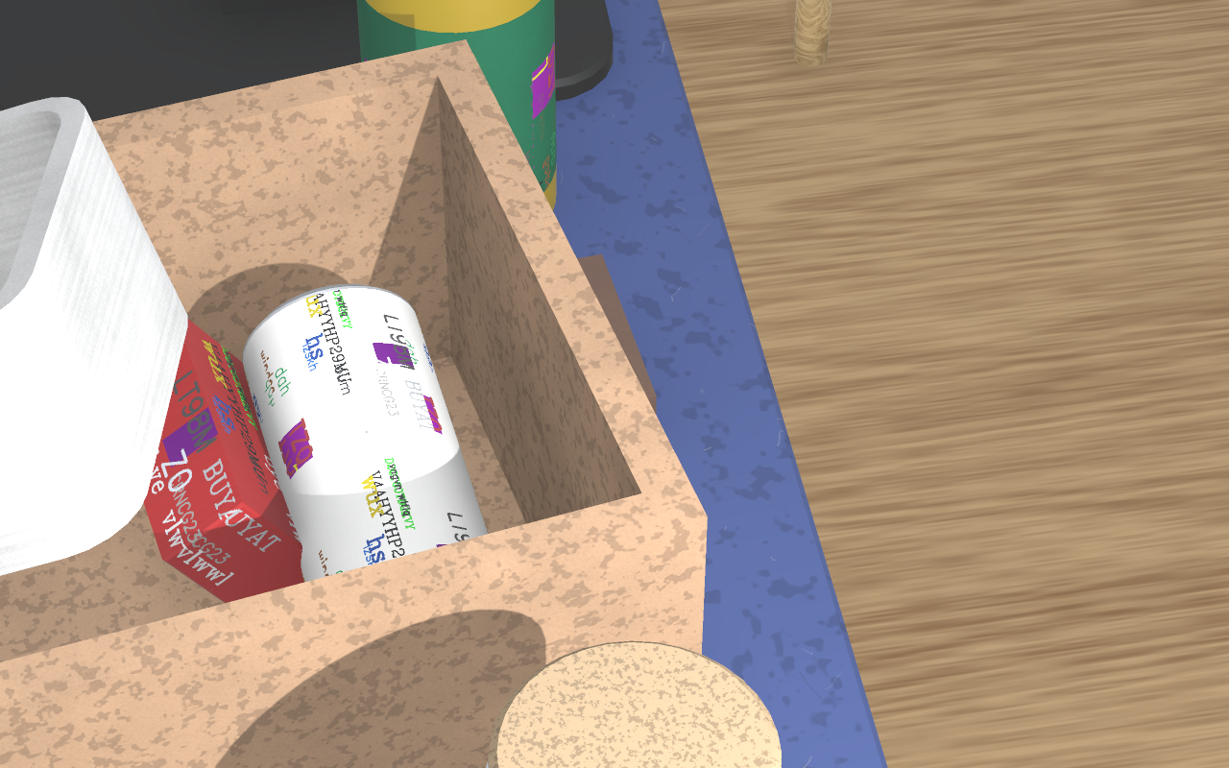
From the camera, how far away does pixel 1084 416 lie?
207.5cm

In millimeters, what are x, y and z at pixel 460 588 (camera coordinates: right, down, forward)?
(-38, 51, 719)

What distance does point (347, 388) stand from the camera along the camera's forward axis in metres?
0.819

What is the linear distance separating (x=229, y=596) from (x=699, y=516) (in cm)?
15.4

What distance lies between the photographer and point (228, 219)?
863 mm

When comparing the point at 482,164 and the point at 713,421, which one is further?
the point at 713,421

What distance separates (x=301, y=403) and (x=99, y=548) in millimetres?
99

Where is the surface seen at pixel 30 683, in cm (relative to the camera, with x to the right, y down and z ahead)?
(-13.9, 7.1, 69.4)

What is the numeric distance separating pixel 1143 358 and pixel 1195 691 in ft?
1.003

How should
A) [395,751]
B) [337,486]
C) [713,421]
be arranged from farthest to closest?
[713,421] > [337,486] > [395,751]

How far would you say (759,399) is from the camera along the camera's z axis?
0.927 meters

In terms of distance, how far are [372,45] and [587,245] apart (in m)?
0.105

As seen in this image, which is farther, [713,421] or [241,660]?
[713,421]

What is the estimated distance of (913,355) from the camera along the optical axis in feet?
6.944

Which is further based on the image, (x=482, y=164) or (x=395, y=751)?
(x=482, y=164)

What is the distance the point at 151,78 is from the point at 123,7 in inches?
1.66

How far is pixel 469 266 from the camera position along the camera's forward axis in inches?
34.44

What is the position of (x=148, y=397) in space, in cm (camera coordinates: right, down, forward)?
(-11.9, 0.4, 74.1)

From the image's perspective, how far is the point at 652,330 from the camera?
94.9 cm

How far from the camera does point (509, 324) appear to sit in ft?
2.757

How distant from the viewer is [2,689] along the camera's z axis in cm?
69.3

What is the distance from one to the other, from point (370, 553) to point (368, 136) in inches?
5.41

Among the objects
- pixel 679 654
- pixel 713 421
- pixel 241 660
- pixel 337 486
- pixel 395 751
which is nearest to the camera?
pixel 679 654
